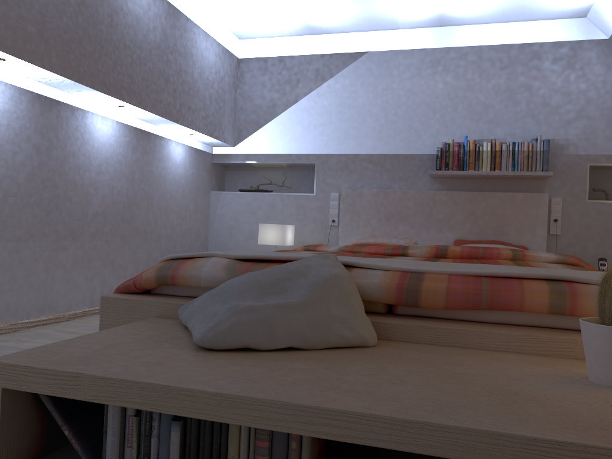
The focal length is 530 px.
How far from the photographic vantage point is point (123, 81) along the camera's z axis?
3.32 m

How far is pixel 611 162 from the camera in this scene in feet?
13.4

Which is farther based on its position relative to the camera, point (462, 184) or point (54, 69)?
point (462, 184)

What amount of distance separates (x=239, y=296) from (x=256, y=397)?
1.75 ft

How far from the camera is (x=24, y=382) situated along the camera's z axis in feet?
3.57

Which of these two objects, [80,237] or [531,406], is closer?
[531,406]

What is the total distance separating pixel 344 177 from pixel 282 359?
11.6 feet

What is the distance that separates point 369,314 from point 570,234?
312cm

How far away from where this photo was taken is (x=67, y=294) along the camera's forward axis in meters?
3.24

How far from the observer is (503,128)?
430cm

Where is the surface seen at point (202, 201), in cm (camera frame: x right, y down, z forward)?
(-95, -26, 487)

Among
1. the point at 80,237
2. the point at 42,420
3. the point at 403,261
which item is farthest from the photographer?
the point at 80,237

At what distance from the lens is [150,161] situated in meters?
4.03

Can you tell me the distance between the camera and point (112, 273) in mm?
3647

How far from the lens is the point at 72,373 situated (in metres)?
1.05

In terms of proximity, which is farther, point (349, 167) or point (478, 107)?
point (349, 167)

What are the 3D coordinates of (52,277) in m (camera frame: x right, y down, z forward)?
(-1.49, 0.28, 3.12)

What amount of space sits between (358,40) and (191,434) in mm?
4196

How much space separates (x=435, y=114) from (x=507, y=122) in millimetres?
573

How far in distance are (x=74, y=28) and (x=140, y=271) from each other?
177cm

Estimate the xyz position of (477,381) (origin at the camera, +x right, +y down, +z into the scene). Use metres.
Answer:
(0.36, 0.32, 1.12)

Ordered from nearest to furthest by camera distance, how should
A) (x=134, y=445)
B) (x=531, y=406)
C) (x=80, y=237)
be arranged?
1. (x=531, y=406)
2. (x=134, y=445)
3. (x=80, y=237)

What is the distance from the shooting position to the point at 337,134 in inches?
184
